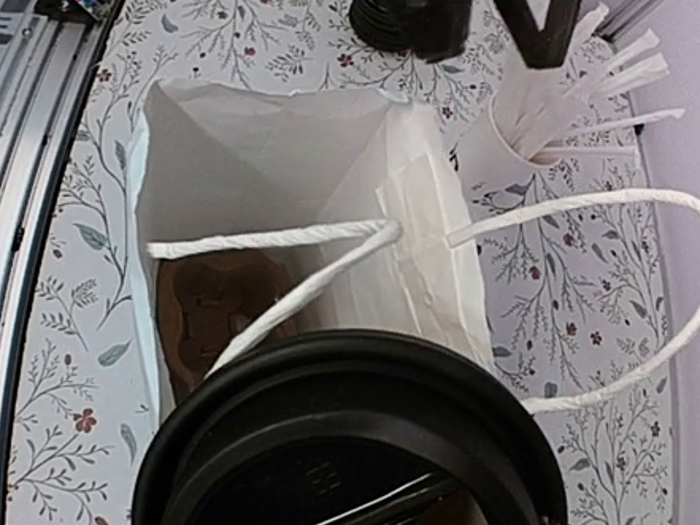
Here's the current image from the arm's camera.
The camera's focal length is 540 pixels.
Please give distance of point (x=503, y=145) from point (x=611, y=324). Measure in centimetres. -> 27.3 cm.
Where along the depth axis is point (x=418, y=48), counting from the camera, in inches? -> 5.7 in.
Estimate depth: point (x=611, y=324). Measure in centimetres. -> 57.8 cm.
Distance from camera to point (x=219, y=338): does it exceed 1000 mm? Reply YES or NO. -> NO.
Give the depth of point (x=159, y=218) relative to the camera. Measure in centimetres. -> 22.4 cm.
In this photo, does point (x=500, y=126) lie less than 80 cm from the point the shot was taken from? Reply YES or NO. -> YES.
